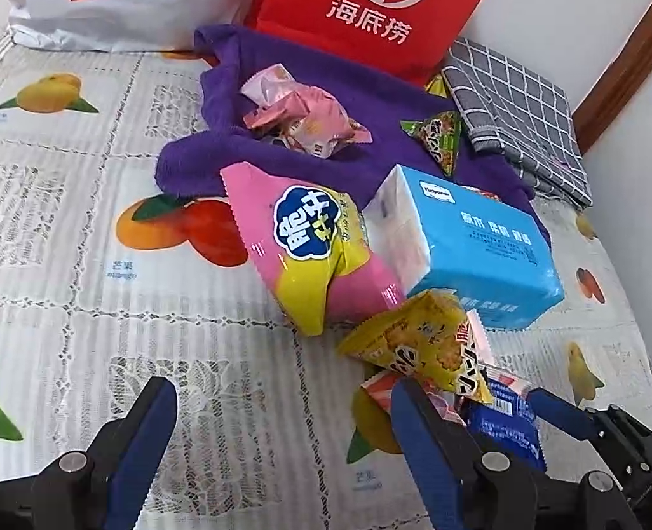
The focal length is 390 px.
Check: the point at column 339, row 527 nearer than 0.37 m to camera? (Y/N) Y
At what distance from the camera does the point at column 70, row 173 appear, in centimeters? ~21 cm
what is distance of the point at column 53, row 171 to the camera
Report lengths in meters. ~0.20 m
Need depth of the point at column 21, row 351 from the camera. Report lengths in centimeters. ~14 cm
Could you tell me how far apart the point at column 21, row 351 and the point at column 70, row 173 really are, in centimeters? ~12 cm
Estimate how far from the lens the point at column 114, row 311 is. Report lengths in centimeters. ~18 cm
